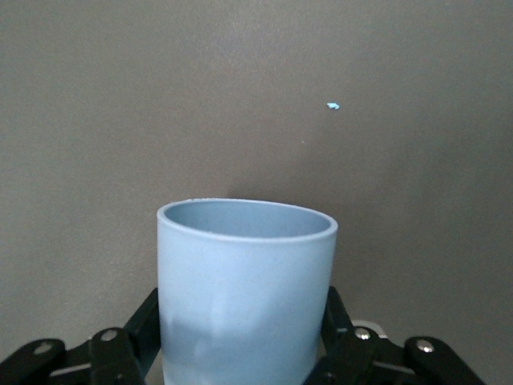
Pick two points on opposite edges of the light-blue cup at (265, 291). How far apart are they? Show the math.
Actual size ≈ 6.4 cm
Opposite edges: (159, 291), (326, 291)
Size in pixels = 326 − 159 = 167 px
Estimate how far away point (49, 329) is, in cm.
18.5
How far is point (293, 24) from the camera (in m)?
0.194
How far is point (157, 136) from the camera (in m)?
0.191
